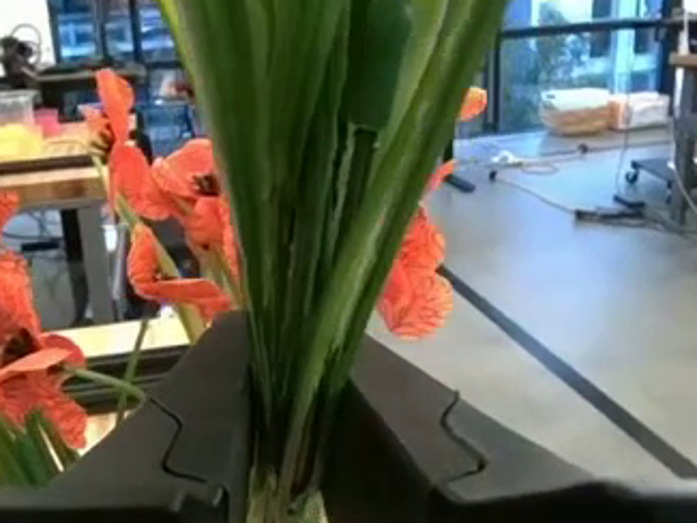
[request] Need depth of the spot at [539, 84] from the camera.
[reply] 498.1 centimeters
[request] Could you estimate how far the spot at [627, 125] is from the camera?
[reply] 503.6 centimeters
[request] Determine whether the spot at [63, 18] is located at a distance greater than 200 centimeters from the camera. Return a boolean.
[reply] True
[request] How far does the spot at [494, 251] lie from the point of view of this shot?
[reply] 336.9 centimeters
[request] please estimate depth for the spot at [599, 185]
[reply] 418.2 centimeters
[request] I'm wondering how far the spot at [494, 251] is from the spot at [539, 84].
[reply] 208.2 centimeters
